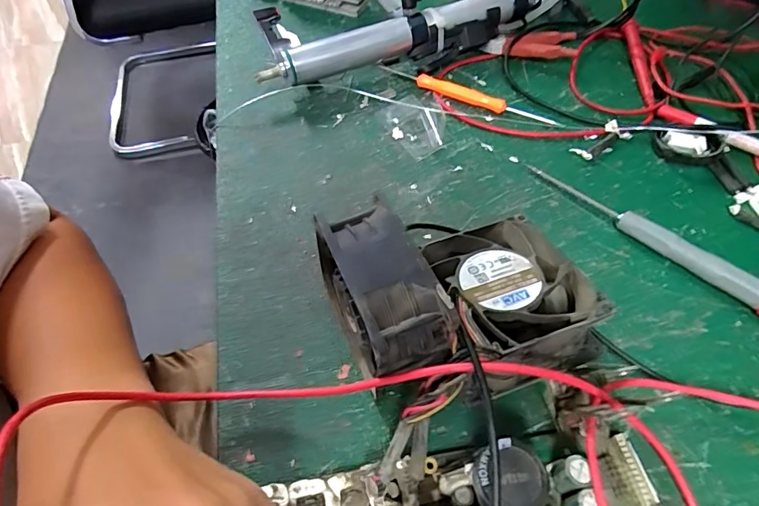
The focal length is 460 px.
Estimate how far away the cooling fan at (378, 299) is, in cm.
24.3
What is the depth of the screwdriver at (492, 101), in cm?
39.3
